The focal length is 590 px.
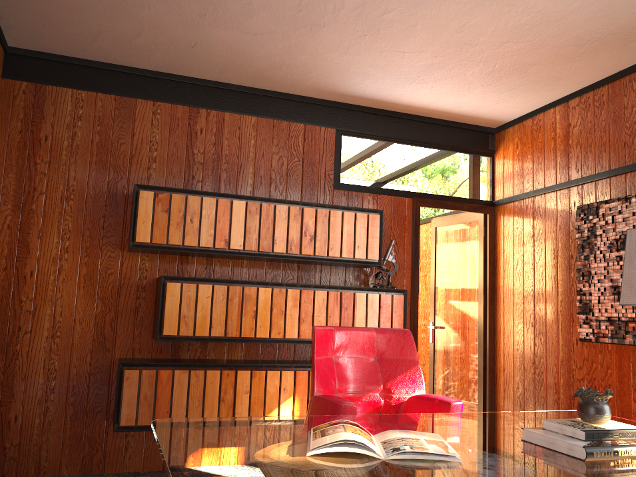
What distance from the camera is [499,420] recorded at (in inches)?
90.3

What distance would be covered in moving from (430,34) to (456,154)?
1.61 meters

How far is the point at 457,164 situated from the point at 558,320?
1.45 meters

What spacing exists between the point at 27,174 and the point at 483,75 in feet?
9.62

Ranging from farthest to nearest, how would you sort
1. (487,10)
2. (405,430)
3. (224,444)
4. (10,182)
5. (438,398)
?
(10,182), (487,10), (438,398), (405,430), (224,444)

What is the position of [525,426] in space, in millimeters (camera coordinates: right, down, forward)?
(774, 698, 2200)

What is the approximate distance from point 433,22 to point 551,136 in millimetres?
1550

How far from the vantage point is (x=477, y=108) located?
172 inches

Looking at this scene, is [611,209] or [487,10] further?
[611,209]

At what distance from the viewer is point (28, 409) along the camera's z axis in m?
3.52

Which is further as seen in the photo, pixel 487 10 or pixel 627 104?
pixel 627 104

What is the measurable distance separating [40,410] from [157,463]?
2.53ft

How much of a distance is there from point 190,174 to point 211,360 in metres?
1.23

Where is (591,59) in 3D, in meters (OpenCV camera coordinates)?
(1.63, -1.06, 3.48)

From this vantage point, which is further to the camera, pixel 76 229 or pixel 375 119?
pixel 375 119

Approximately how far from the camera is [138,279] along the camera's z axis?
3.80m

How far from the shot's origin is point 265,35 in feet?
11.1

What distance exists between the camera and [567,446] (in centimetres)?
174

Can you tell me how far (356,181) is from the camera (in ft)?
14.5

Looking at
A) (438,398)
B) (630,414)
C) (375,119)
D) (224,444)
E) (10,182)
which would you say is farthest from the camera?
(375,119)

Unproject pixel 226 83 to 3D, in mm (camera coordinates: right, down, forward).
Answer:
(-635, -1077, 4103)

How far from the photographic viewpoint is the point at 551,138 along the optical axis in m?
4.19

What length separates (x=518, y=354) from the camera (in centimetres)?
435
